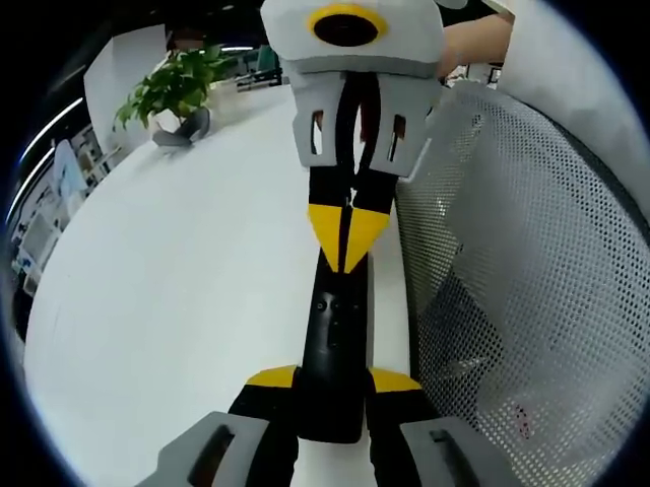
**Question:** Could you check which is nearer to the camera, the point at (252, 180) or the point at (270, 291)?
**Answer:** The point at (270, 291).

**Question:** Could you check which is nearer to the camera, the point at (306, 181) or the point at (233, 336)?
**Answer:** The point at (233, 336).

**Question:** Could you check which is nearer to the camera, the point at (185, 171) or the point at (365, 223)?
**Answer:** The point at (365, 223).

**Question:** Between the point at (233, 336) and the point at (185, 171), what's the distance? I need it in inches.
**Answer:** 13.6 inches.

